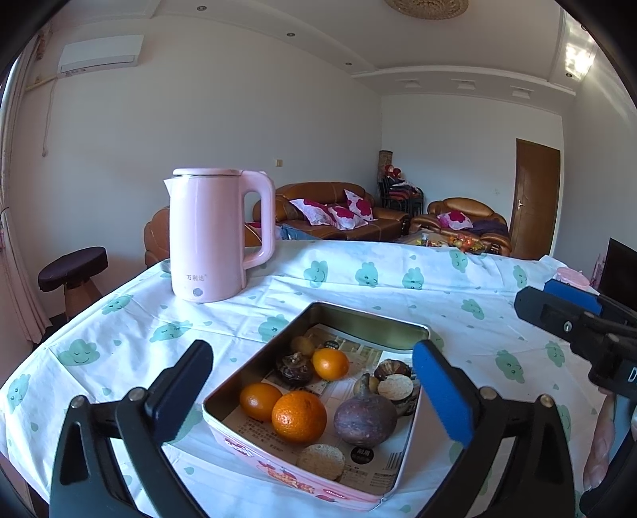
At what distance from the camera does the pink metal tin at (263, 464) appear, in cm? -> approx. 13.0 cm
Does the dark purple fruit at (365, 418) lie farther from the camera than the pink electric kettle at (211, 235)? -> no
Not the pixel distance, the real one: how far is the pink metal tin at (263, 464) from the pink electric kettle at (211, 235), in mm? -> approx. 324 mm
